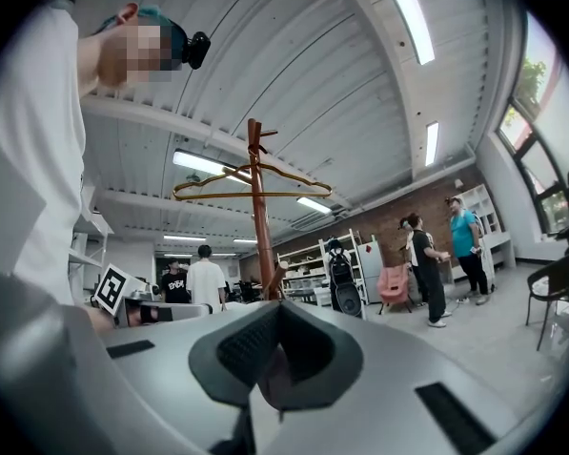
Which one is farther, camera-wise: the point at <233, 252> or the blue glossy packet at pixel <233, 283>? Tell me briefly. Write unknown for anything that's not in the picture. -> unknown
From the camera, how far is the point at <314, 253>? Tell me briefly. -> Roughly 15.6 feet from the viewpoint.
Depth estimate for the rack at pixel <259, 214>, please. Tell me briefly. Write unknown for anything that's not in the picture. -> I'd say 1.1 feet.
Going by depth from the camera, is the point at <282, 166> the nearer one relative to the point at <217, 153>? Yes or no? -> no
